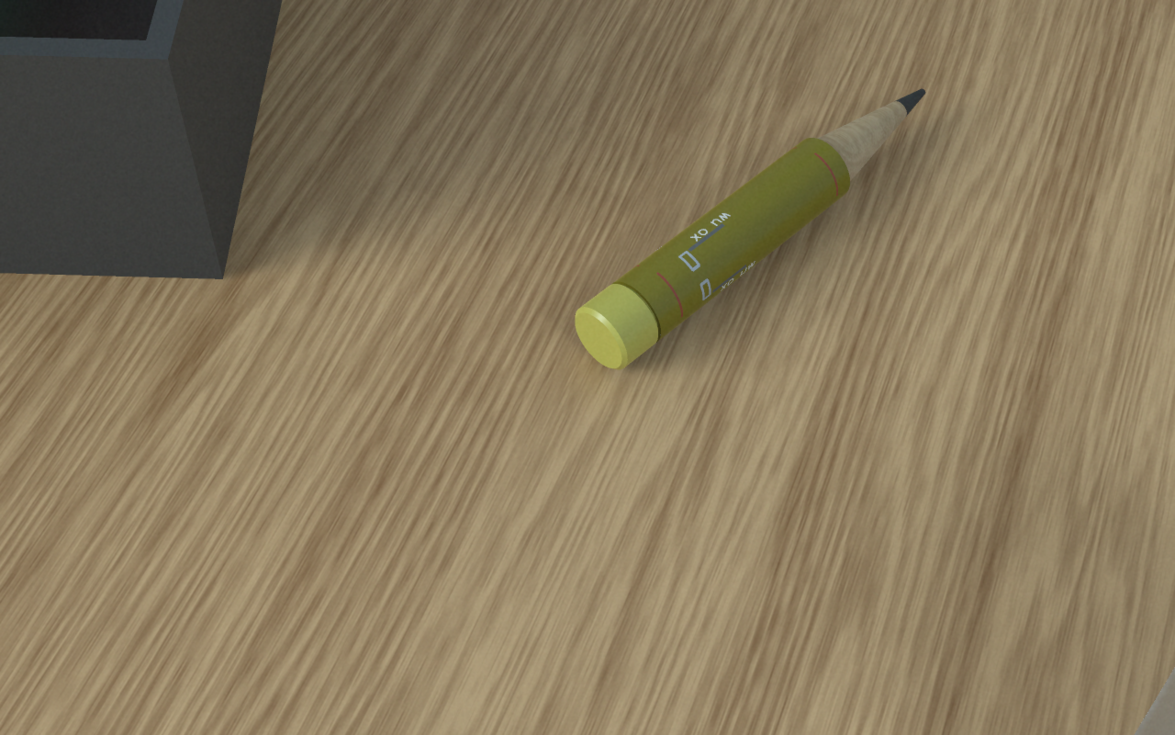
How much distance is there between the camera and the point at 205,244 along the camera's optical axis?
16.71 inches

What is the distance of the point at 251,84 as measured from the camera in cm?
46.2

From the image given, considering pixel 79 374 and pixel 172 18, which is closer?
pixel 172 18

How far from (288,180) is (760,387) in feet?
0.46

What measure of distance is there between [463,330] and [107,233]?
3.62 inches

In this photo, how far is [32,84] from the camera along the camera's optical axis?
0.38 meters

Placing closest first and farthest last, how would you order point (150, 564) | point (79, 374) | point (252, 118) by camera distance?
point (150, 564)
point (79, 374)
point (252, 118)

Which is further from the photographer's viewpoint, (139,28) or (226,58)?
(139,28)

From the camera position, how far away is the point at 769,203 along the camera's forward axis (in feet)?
1.41

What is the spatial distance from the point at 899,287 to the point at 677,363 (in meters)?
0.06

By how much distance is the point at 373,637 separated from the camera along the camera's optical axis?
14.65 inches

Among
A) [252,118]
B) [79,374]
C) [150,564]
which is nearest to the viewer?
[150,564]

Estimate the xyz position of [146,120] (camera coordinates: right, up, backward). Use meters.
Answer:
(-0.102, 0.057, -0.391)

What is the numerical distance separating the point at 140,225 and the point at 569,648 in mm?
152

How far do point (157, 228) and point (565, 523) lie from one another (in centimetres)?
12.7

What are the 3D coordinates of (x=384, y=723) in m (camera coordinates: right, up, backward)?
(-0.043, -0.076, -0.359)

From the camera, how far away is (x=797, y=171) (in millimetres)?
435

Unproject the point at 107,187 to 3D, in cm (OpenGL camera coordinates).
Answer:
(-11.6, 4.3, -40.9)

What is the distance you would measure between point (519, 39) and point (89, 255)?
140 millimetres

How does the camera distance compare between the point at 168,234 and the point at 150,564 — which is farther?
the point at 168,234

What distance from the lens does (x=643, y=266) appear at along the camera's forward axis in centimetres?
41.6

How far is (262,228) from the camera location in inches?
17.54

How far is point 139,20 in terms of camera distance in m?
0.49
